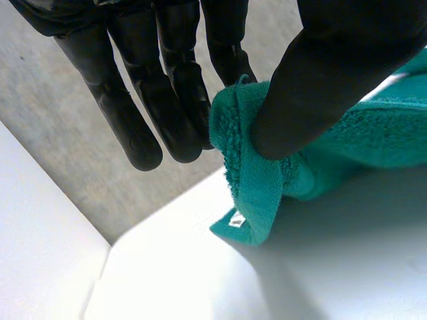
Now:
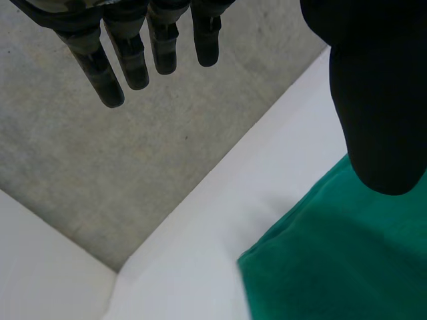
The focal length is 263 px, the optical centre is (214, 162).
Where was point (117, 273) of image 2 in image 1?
[111, 245]
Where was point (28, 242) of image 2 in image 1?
[43, 201]
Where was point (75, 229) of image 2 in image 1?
[81, 197]
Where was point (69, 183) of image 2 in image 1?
[86, 155]
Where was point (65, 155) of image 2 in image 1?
[88, 130]
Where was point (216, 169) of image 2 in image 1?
[220, 171]
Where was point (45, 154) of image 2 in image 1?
[70, 124]
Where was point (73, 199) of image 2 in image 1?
[86, 170]
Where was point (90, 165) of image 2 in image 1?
[108, 143]
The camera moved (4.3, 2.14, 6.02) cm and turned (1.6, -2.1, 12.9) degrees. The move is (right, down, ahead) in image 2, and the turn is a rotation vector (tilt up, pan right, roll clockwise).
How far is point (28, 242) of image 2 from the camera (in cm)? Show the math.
In image 1: (43, 201)
Lens distortion: small
Corrected for the turn = (43, 201) rotated by (-1.6, 2.1, -12.9) degrees = (69, 243)
Disparity in x = 69 - 28 = 41 px
Pixels from centre = 69 - 214 = -145 px
Depth = (focal length × move right - pixels from centre × move ahead) / disparity = (263 × 4.3 - (-145) × 6.02) / 41 = (1130.9 - (-872.9)) / 41 = 2003.8 / 41 = 48.9 cm
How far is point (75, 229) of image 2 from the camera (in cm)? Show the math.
In image 1: (81, 197)
Lens distortion: small
Corrected for the turn = (81, 197) rotated by (-1.6, 2.1, -12.9) degrees = (104, 231)
Disparity in x = 104 - 75 = 29 px
Pixels from centre = 104 - 214 = -110 px
Depth = (focal length × move right - pixels from centre × move ahead) / disparity = (263 × 4.3 - (-110) × 6.02) / 29 = (1130.9 - (-662.2)) / 29 = 1793.1 / 29 = 61.8 cm
